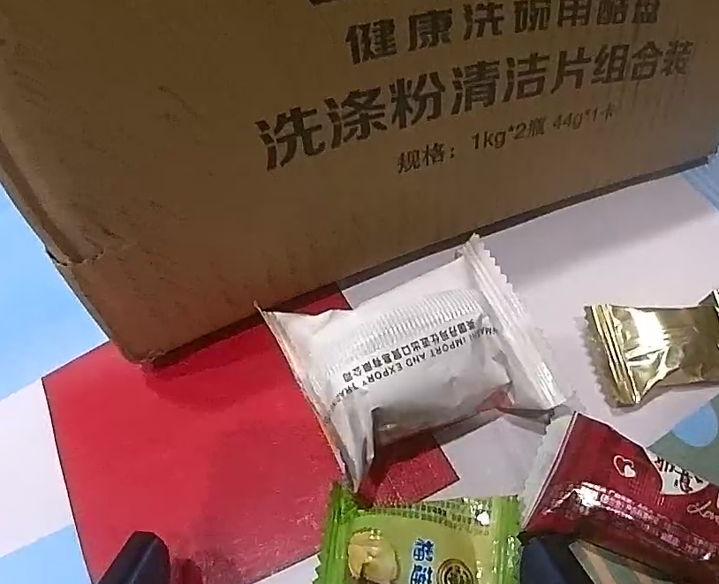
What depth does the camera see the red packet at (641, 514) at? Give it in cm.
It's 9.8 centimetres away.
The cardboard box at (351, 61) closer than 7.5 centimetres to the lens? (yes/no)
No
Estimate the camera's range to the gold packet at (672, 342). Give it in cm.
Estimated at 13.4 centimetres.
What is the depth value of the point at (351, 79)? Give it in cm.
Roughly 10.7 centimetres from the viewpoint.
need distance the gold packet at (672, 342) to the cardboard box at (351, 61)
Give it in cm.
My estimate is 11.0 centimetres.
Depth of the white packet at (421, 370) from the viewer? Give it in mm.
115 millimetres from the camera.
